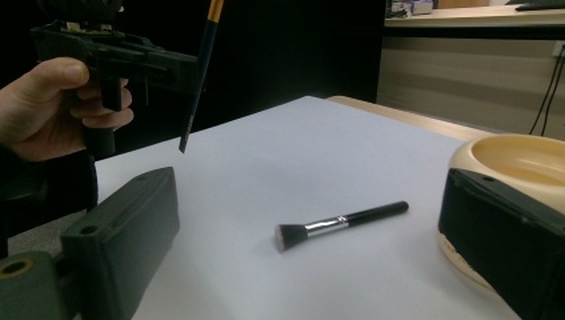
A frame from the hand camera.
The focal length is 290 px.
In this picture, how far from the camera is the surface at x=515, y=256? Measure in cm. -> 6.3 cm
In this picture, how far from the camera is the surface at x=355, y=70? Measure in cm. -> 142.0 cm
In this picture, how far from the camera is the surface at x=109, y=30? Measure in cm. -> 24.3 cm
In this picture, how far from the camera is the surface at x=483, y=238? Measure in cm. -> 7.2 cm
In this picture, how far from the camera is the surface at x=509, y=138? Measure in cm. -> 24.2 cm
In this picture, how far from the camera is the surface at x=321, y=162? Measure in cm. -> 43.4 cm
